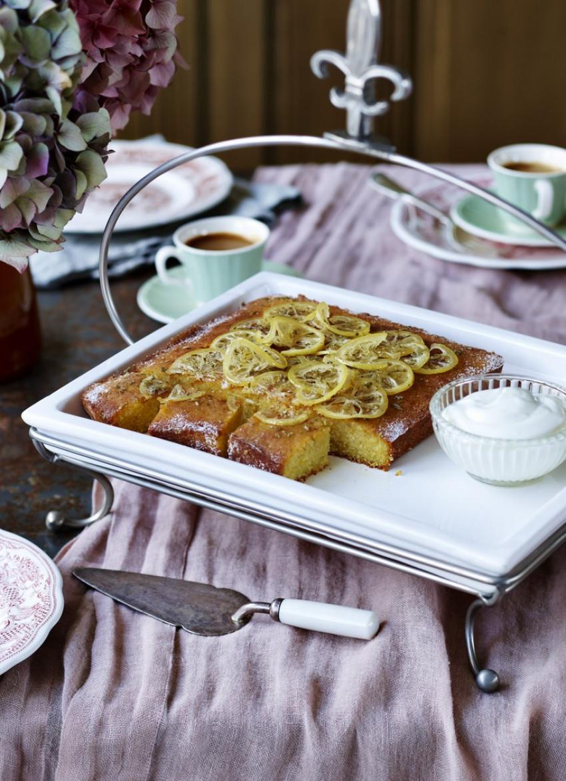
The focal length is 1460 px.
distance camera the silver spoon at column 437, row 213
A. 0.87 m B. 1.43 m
B
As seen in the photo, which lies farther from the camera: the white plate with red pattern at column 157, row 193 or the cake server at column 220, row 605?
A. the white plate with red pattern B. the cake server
A
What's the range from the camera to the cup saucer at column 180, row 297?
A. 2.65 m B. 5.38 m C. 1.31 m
C
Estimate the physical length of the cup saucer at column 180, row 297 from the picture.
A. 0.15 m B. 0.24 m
A
